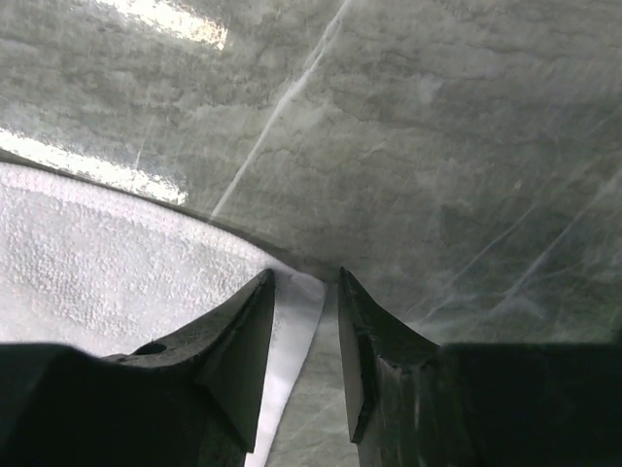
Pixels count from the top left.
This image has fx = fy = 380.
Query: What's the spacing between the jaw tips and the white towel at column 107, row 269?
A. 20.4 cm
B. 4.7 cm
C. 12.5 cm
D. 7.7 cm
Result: D
